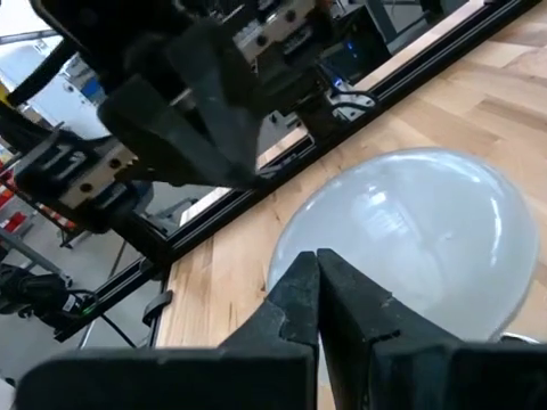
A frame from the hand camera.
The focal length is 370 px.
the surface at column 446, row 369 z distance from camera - 37 mm
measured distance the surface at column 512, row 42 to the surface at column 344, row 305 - 575 mm
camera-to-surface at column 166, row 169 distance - 188 mm
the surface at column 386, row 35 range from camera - 2907 mm
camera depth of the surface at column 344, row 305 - 72 mm
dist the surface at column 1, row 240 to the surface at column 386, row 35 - 4081 mm
